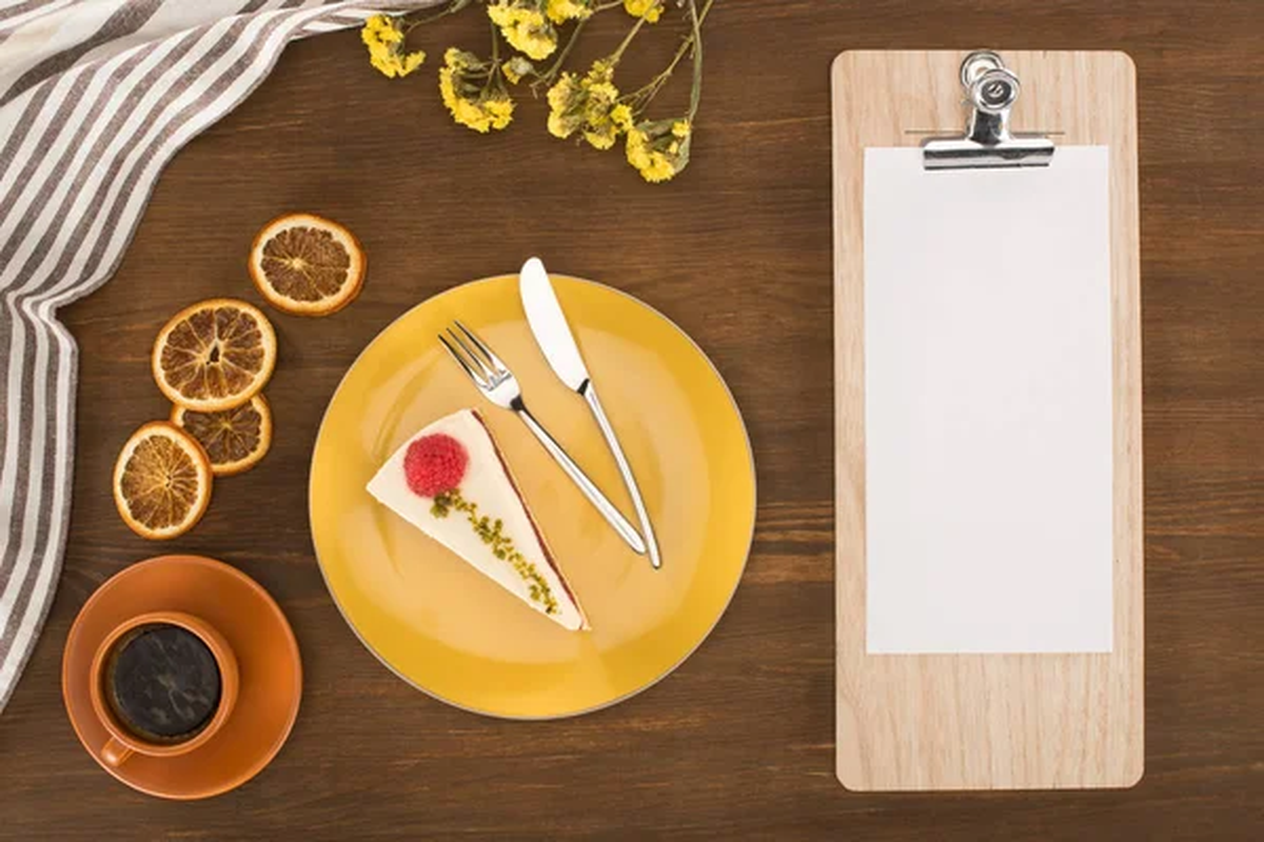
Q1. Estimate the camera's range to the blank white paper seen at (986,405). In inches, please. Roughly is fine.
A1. 32 inches

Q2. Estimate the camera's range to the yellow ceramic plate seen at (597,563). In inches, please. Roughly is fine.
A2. 32 inches

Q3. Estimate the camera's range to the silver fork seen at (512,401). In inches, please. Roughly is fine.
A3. 32 inches

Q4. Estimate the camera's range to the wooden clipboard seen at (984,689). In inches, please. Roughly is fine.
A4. 32 inches

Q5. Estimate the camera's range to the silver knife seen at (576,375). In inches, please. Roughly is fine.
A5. 32 inches

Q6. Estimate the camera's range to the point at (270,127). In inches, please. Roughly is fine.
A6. 32 inches

